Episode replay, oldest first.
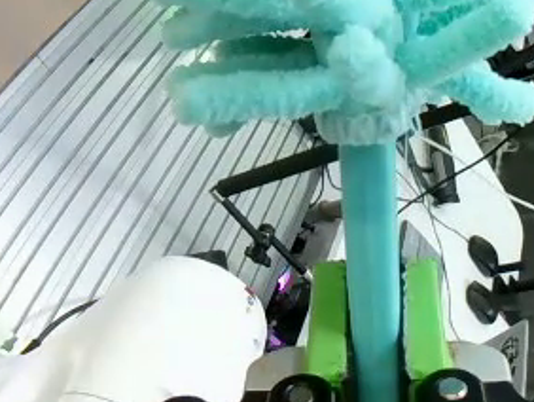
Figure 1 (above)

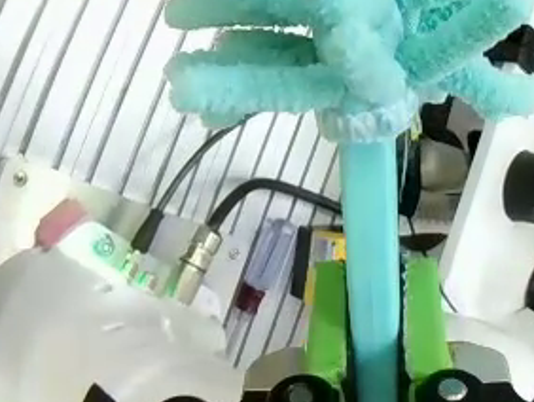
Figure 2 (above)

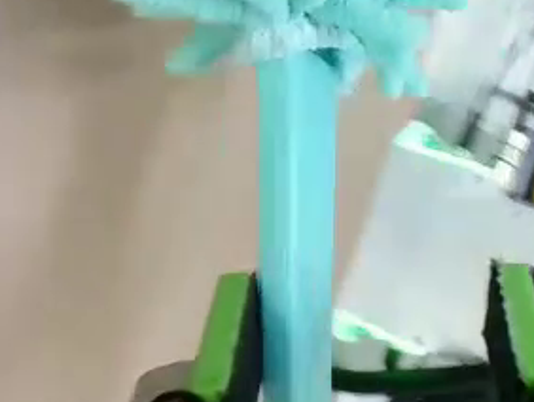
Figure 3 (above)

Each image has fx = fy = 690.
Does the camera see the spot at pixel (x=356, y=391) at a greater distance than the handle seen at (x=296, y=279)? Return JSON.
{"value": true}
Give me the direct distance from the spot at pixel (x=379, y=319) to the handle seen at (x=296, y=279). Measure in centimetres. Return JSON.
{"value_cm": 36.9}
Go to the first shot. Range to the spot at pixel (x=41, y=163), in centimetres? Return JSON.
{"value_cm": 79.0}
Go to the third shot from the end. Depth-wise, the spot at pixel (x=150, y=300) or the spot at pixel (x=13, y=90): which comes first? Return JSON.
{"value": "spot at pixel (x=150, y=300)"}
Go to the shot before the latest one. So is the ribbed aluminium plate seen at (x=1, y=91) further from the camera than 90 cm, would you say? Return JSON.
{"value": false}
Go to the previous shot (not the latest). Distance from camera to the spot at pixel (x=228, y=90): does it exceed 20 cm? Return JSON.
{"value": false}
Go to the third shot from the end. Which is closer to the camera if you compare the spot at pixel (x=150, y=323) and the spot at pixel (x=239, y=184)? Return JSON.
{"value": "spot at pixel (x=150, y=323)"}
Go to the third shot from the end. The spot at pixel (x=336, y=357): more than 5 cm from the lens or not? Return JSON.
{"value": true}
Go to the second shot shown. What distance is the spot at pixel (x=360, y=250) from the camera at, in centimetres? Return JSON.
{"value_cm": 12.0}
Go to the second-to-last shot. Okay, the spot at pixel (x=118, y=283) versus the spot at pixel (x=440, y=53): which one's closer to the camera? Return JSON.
{"value": "spot at pixel (x=440, y=53)"}
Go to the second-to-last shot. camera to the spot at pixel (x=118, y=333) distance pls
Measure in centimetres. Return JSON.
{"value_cm": 41.2}
